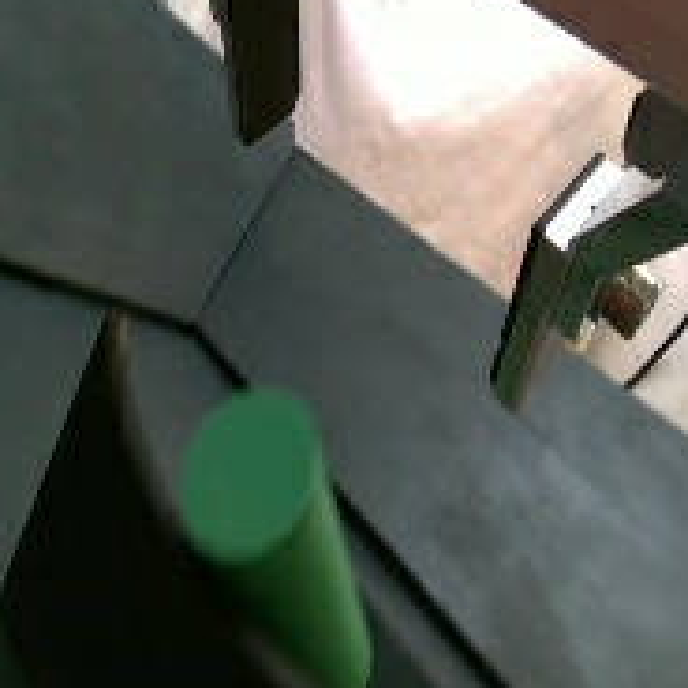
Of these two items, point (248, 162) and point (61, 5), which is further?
point (248, 162)

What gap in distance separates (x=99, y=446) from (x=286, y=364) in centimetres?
28.4

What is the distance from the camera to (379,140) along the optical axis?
0.658 m

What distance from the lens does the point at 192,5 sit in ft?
2.948

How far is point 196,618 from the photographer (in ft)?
0.422

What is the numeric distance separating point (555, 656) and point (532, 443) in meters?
0.110

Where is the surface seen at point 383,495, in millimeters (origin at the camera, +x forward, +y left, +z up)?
(371, -25, -72)

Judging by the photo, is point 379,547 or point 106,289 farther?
point 106,289

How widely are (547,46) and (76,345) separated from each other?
0.488 meters

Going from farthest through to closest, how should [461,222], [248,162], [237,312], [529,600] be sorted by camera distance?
1. [461,222]
2. [248,162]
3. [237,312]
4. [529,600]

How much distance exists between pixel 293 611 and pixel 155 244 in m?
0.343

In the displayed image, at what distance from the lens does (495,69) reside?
60.4 cm

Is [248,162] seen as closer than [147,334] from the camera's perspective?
No

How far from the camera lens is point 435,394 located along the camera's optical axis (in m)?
0.417

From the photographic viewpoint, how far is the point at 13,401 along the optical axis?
25.3cm

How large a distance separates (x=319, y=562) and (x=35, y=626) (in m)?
0.084

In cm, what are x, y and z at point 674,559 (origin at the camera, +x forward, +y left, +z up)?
(34.3, -19.5, -9.5)

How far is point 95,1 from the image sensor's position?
42.2 centimetres

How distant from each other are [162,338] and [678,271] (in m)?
0.436

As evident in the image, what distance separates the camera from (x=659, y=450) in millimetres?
388

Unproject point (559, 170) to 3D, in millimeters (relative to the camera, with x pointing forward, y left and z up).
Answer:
(560, -206, 125)

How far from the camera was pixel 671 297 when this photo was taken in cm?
50.9

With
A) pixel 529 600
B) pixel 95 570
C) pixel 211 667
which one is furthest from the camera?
pixel 529 600
